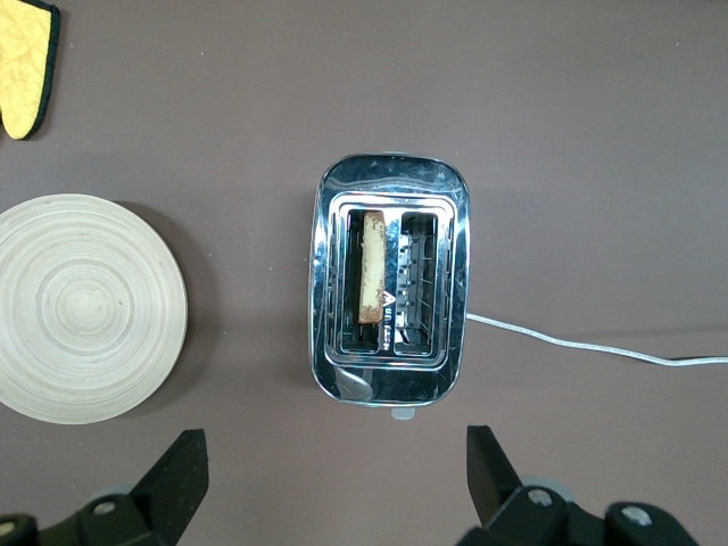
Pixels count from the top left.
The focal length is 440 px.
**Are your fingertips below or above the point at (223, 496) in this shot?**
above

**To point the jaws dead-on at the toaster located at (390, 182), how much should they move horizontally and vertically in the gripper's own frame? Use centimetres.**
4 cm to the right / 12 cm up

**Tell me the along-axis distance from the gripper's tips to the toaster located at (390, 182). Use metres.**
0.27 m

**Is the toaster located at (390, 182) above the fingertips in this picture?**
yes

